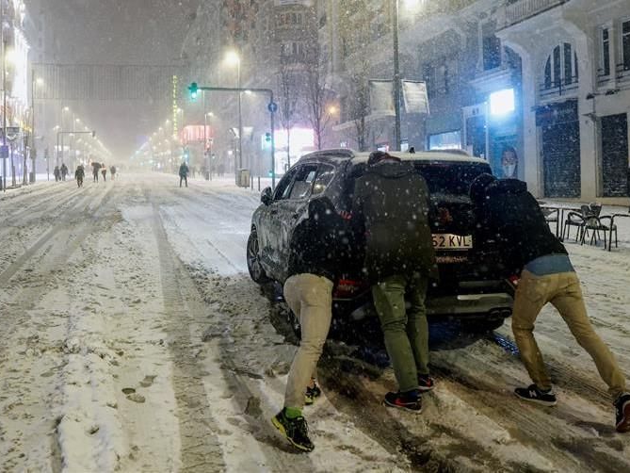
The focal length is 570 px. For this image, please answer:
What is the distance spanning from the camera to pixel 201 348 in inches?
201

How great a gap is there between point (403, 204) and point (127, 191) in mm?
32824

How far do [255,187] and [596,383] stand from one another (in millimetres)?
37411

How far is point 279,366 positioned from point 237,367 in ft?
1.10

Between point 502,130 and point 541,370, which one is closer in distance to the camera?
point 541,370

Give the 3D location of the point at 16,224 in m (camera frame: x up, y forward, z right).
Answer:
(0.33, 15.77, -8.26)

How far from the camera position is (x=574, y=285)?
3.82 meters

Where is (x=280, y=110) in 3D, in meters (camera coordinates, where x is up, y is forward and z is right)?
(13.77, 62.60, -3.83)

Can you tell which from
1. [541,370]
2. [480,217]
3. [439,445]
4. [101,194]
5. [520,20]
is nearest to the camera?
[439,445]

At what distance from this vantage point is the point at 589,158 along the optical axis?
23.3 metres

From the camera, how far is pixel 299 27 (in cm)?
7011

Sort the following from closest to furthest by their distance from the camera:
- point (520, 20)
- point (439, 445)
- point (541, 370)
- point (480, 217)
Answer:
1. point (439, 445)
2. point (541, 370)
3. point (480, 217)
4. point (520, 20)

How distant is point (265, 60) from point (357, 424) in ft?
244

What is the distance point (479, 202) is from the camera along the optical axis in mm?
4548

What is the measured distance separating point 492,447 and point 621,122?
22.3 metres

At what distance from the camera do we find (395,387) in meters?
4.30

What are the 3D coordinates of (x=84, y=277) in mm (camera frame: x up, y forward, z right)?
(-596, 8290, -3356)

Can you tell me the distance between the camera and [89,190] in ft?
120

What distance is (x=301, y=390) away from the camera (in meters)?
3.45

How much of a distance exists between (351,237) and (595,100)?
22.7 metres

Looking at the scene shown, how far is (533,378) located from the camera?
3.99 meters

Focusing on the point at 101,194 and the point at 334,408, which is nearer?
the point at 334,408

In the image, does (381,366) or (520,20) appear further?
(520,20)
